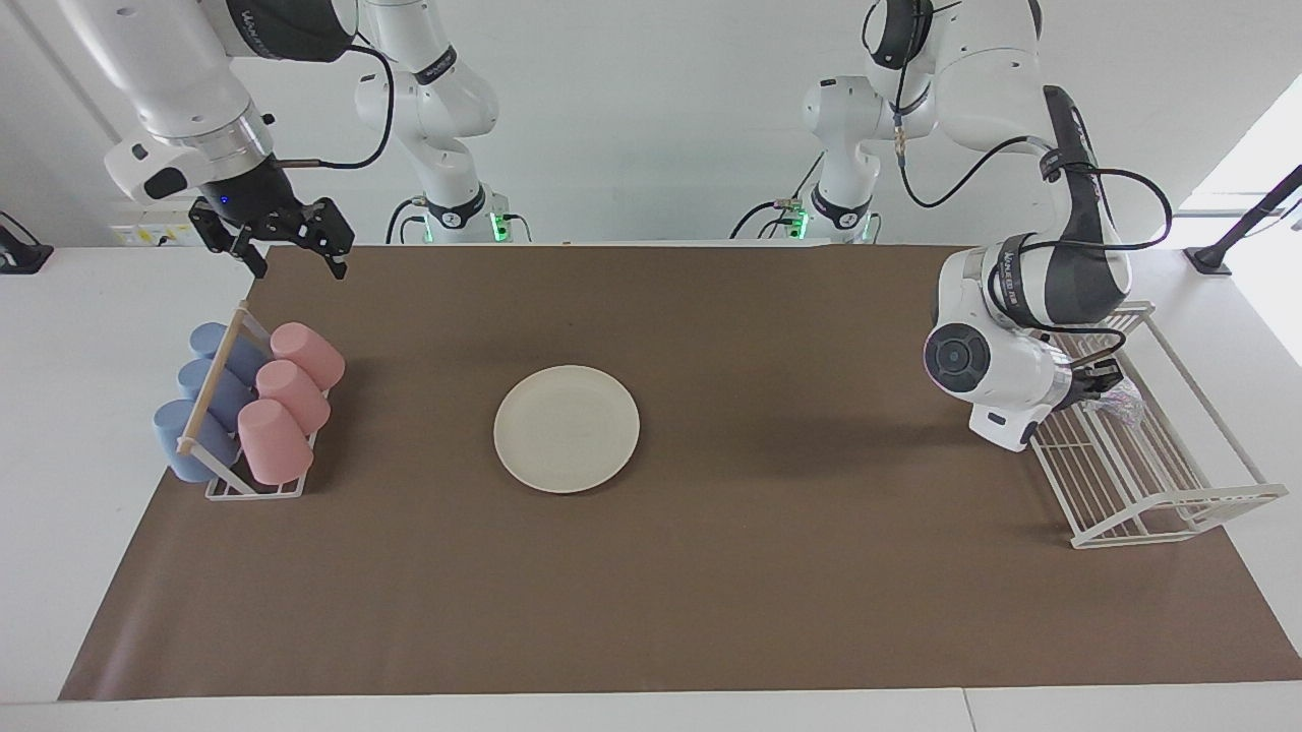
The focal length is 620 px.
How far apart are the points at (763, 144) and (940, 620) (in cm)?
137.4
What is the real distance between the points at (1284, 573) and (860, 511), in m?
0.607
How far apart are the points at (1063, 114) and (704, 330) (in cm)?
62.0
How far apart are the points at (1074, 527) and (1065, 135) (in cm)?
57.4
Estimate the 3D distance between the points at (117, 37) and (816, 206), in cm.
115.8
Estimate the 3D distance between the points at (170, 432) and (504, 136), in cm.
120.5
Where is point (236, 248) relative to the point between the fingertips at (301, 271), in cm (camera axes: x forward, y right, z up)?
-5.0, -4.2, 1.8
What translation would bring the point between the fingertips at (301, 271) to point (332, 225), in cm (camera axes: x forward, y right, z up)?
-7.1, 7.2, 3.8
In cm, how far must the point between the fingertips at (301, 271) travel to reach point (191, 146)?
20.9
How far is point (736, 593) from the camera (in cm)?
85.9
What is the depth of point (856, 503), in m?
0.940
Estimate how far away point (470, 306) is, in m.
1.149
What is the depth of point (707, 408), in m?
1.033
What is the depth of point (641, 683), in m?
0.787
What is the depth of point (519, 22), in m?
1.495
